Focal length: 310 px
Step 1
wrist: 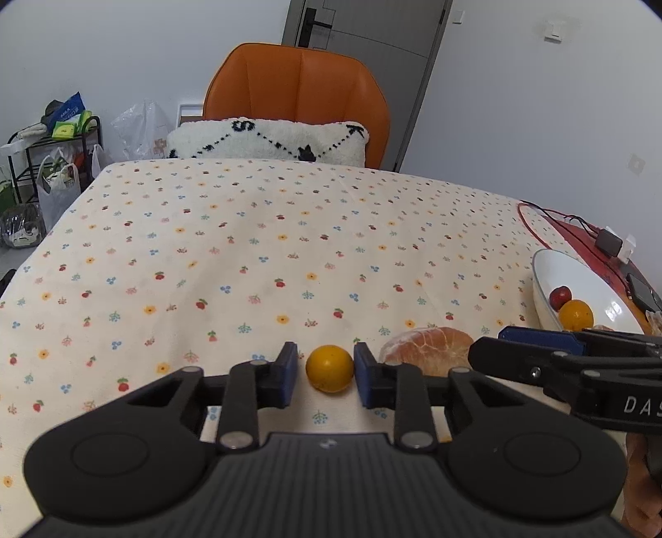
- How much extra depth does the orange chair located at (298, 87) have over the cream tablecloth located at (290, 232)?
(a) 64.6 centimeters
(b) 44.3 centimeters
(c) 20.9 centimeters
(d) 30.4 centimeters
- (b) 44.3 centimeters
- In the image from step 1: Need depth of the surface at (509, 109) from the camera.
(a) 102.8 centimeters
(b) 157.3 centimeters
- (a) 102.8 centimeters
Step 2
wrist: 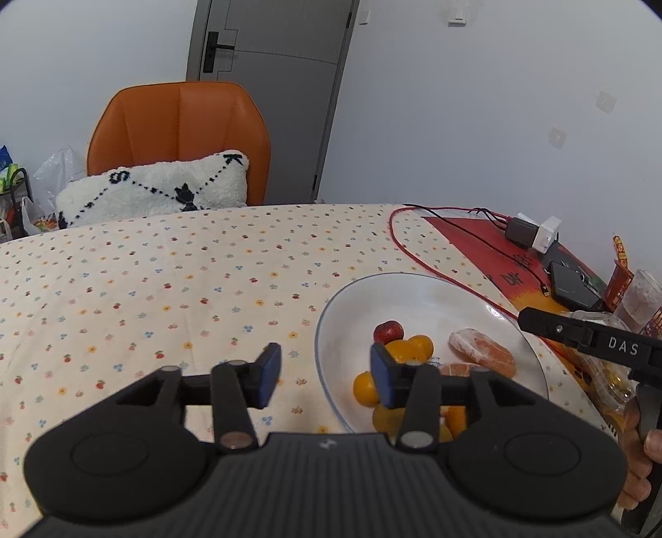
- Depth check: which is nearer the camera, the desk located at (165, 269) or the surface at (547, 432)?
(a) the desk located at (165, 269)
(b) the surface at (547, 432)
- (b) the surface at (547, 432)
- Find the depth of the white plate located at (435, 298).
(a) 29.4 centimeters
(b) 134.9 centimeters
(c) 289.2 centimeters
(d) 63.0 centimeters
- (a) 29.4 centimeters
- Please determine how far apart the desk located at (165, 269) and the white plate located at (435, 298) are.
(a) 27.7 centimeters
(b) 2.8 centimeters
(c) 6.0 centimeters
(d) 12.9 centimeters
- (a) 27.7 centimeters
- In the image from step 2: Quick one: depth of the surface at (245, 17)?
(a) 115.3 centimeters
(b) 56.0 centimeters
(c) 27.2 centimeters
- (a) 115.3 centimeters
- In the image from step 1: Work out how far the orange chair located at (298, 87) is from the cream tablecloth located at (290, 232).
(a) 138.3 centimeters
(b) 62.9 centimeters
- (b) 62.9 centimeters
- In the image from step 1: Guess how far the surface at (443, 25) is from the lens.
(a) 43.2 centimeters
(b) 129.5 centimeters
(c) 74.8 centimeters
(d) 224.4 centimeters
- (b) 129.5 centimeters
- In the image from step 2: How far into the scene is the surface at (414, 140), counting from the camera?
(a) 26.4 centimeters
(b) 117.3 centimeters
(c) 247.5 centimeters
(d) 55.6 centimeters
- (b) 117.3 centimeters
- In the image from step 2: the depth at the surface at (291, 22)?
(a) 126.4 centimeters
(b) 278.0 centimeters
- (a) 126.4 centimeters
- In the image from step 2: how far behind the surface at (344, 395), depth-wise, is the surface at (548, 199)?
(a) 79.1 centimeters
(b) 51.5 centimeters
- (b) 51.5 centimeters
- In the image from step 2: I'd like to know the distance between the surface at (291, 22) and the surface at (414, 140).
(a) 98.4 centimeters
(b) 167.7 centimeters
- (a) 98.4 centimeters
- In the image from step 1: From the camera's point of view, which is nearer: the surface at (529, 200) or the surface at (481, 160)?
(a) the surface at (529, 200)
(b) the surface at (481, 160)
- (a) the surface at (529, 200)
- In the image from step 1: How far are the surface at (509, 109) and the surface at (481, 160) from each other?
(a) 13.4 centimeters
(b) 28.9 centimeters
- (b) 28.9 centimeters
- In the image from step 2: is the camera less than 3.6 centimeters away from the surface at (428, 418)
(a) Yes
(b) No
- (b) No
